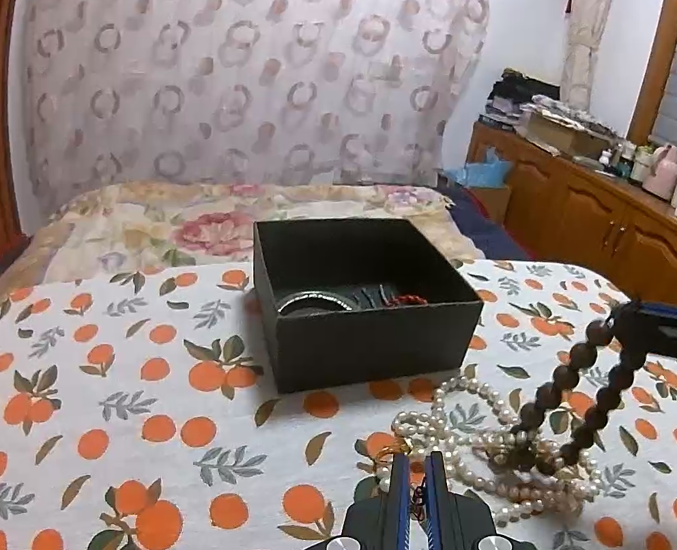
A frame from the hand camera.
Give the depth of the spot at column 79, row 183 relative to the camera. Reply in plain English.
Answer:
The distance from the camera to the spot at column 79, row 183 comes out to 183.9 centimetres.
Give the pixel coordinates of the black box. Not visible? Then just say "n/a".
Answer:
column 364, row 334
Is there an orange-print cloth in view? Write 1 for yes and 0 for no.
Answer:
1
